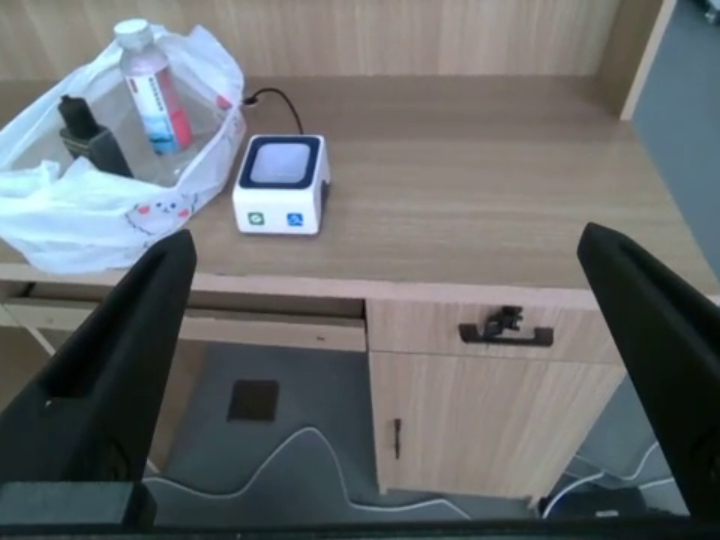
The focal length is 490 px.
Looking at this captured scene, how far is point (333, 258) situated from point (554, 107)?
1.449ft

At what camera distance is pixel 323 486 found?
103.0cm

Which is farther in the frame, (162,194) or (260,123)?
(260,123)

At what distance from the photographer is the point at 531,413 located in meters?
0.72

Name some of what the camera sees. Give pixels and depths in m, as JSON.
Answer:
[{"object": "black pump bottle", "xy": [90, 138], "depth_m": 0.550}, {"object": "white barcode scanner", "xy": [281, 185], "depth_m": 0.531}, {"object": "white plastic shopping bag", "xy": [63, 203], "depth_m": 0.487}, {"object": "white cap", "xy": [132, 33], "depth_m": 0.527}]

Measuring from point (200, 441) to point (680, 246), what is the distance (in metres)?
1.01

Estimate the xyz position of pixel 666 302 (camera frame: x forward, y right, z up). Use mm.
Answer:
(94, 59, -6)

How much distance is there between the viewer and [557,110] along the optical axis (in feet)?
2.38

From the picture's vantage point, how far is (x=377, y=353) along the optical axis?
62.3 cm

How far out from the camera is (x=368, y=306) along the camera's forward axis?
55.2 centimetres

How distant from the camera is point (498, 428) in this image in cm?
76.2

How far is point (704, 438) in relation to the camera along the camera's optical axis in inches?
3.17

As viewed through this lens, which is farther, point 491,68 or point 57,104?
point 491,68

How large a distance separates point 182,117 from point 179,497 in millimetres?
818

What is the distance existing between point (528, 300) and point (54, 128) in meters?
0.57

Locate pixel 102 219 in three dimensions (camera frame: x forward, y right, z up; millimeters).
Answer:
(502, -270, 53)

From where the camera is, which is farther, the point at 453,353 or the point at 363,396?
the point at 363,396

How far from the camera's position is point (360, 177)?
63.4 centimetres
